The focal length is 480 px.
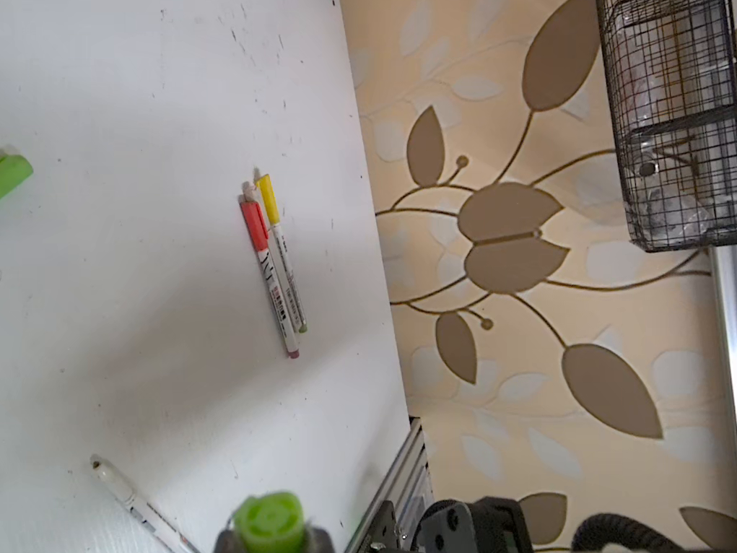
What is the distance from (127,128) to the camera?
0.277m

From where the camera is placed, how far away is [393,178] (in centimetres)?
76.9

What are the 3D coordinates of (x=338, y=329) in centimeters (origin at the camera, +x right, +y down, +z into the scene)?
(-3.9, 5.6, 54.3)

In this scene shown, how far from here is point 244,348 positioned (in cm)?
36.7

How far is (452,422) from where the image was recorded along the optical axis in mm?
793

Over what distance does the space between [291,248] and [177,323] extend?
7.08 inches

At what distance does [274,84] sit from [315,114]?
0.092 metres

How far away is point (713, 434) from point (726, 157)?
322mm

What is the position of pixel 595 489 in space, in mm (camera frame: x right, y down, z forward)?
(304, 279, 746)

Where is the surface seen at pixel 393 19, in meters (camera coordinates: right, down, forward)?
(0.029, -0.355, 0.738)

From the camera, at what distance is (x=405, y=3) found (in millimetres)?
733

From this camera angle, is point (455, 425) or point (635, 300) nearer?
point (635, 300)

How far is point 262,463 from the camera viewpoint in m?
0.371

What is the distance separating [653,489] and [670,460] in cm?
4.5

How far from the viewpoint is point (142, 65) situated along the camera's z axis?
0.298m

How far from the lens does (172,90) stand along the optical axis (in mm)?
323

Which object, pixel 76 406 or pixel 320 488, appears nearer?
pixel 76 406

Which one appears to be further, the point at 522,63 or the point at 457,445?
the point at 457,445

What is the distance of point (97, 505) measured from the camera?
0.224 m

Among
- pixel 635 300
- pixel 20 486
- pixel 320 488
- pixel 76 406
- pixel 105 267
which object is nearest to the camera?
pixel 20 486

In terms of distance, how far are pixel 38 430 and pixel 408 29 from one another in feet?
2.303

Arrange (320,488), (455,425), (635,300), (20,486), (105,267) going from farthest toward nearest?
(455,425) > (635,300) > (320,488) > (105,267) > (20,486)

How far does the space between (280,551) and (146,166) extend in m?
0.269
